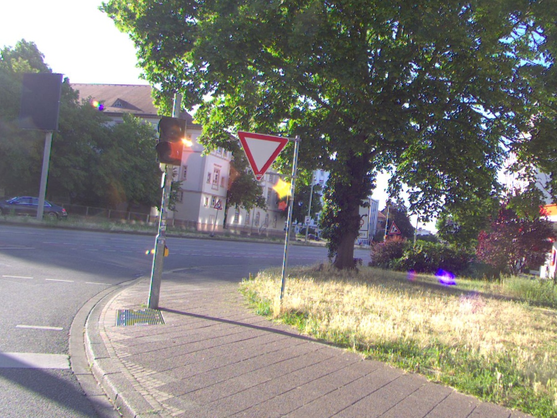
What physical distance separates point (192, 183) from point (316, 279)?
49.3m

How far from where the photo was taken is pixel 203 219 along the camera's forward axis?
199 feet

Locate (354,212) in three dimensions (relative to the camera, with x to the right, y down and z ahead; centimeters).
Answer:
(268, 11, 1574)

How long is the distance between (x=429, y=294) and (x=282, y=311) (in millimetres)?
6070

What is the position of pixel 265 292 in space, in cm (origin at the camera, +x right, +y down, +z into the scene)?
(-26, 168, 947)

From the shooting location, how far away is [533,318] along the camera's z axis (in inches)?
346

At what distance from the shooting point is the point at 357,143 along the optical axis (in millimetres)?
9871

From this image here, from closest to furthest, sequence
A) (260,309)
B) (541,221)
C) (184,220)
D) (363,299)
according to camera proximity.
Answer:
1. (260,309)
2. (363,299)
3. (541,221)
4. (184,220)

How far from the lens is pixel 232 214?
74.6 meters

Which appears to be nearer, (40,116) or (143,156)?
(40,116)

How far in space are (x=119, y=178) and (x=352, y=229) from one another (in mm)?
34447

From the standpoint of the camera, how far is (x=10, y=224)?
23054mm

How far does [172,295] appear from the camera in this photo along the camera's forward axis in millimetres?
9512

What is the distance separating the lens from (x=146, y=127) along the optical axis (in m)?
50.5

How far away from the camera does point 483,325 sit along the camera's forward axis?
24.0 ft

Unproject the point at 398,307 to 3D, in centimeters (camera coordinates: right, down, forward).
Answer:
(235, 186, 856)

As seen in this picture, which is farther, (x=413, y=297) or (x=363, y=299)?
(x=413, y=297)

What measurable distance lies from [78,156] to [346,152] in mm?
38751

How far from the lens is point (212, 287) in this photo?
11.0 m

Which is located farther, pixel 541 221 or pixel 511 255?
pixel 511 255

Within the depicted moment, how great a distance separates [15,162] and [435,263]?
32.6 meters

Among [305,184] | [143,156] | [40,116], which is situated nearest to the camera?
[305,184]

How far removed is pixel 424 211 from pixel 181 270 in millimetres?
7693
